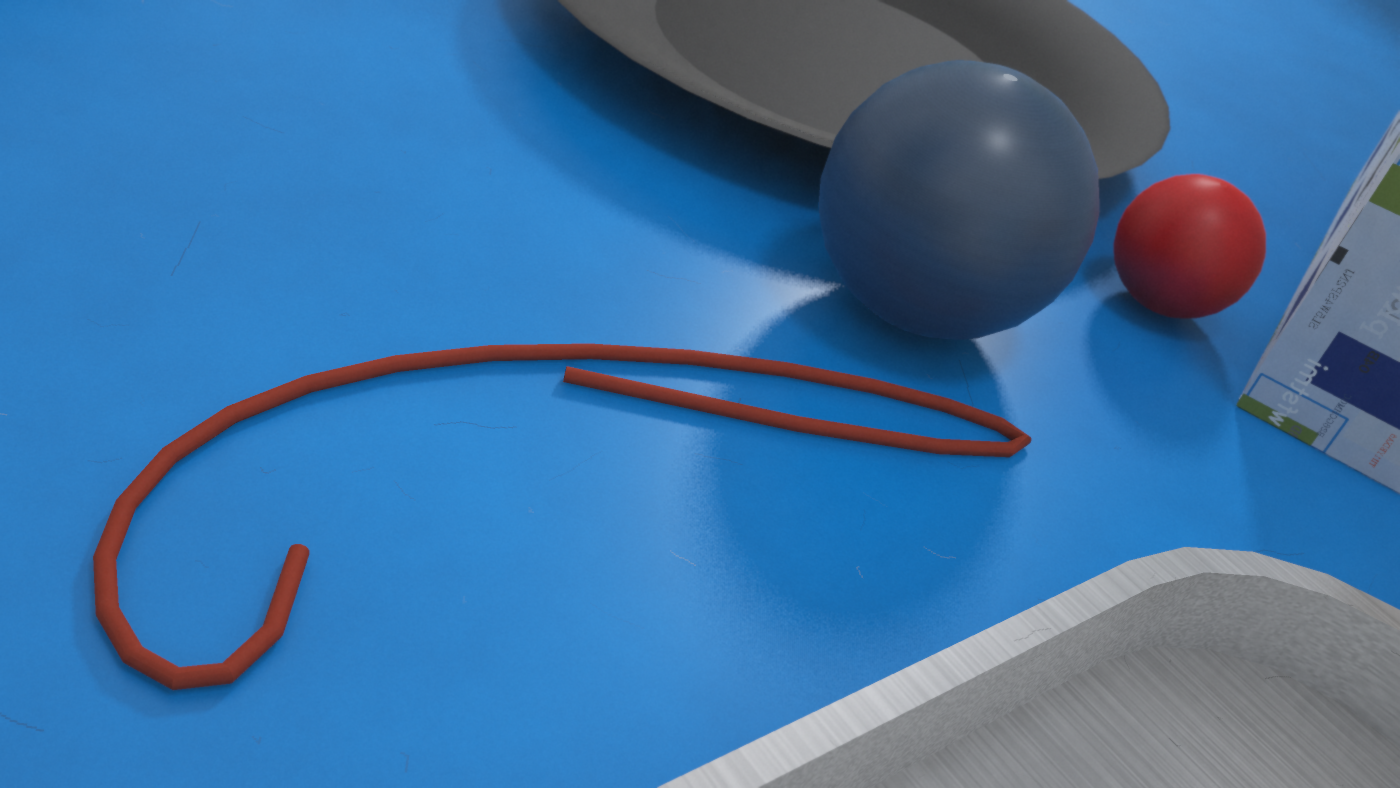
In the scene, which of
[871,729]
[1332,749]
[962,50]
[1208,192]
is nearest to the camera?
[871,729]

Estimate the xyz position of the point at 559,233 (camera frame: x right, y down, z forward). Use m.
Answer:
(-0.035, -0.040, 0.329)

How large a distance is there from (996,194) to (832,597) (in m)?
0.098

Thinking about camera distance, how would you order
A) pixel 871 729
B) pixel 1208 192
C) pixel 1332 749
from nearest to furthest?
1. pixel 871 729
2. pixel 1332 749
3. pixel 1208 192

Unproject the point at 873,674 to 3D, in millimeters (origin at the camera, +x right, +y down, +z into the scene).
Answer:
(32, 51, 241)

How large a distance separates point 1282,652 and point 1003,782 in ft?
0.249

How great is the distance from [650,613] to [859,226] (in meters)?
0.111

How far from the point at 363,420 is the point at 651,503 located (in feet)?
0.192

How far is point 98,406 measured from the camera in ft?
0.799

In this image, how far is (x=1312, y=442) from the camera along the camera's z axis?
34.0 cm

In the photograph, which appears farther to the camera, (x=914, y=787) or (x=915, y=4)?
(x=915, y=4)

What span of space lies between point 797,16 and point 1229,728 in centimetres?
30.4

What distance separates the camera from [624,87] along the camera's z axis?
15.83 inches

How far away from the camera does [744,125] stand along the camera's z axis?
0.403 m

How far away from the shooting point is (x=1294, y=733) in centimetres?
25.3

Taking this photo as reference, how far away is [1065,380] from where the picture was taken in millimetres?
336

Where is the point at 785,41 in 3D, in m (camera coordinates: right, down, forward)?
(0.029, -0.120, 0.452)

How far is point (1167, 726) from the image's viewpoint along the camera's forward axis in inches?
9.68

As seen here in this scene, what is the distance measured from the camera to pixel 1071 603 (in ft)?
0.763

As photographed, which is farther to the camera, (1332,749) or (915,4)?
(915,4)

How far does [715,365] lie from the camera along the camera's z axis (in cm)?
30.0

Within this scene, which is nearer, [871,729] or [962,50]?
[871,729]

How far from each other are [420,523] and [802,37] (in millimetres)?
275
